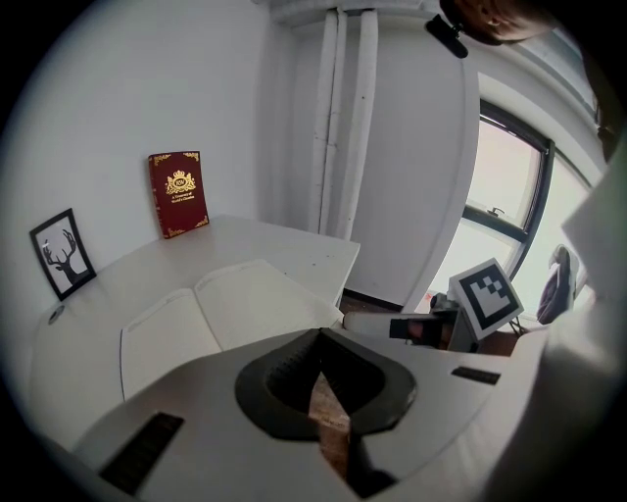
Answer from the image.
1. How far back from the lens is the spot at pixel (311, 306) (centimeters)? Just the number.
20.6
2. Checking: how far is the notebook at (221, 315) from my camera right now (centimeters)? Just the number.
17.7
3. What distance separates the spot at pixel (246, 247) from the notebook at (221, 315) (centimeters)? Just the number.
20.7
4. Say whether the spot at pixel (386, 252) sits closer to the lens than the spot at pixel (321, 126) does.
No
